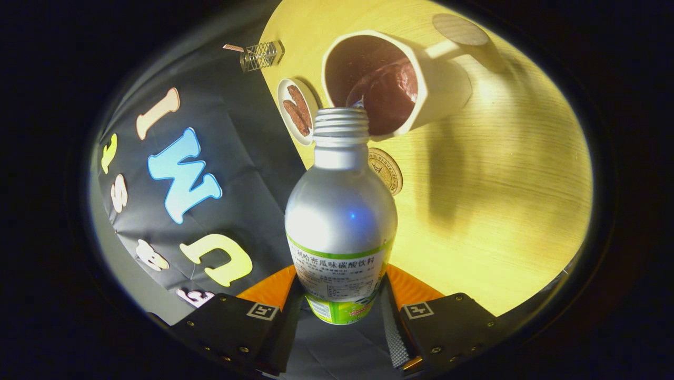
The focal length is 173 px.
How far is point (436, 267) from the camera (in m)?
0.305
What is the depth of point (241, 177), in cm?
59.4
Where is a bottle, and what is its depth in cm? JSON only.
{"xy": [341, 222], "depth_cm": 7.4}
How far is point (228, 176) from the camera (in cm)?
57.1
